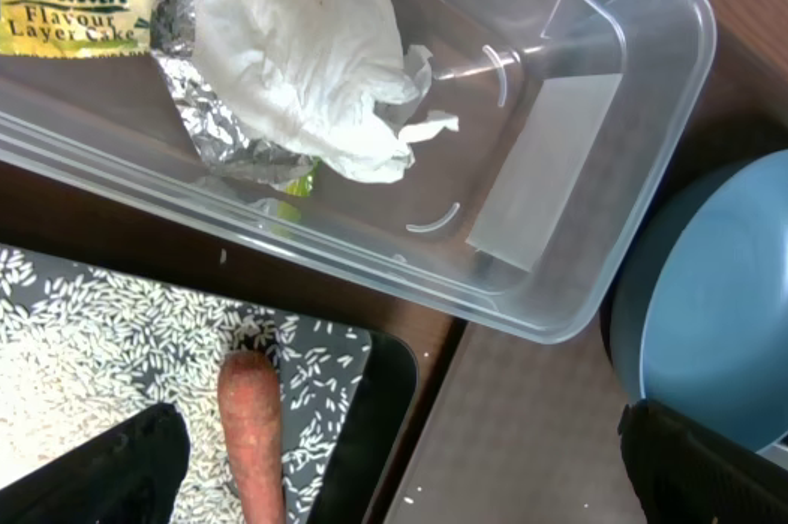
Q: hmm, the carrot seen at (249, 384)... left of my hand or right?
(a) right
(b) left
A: (b) left
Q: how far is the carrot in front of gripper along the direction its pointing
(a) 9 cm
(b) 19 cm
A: (a) 9 cm
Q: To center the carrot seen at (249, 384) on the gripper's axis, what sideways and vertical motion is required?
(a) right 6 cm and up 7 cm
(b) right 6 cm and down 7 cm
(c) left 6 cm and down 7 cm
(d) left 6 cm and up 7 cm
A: (c) left 6 cm and down 7 cm
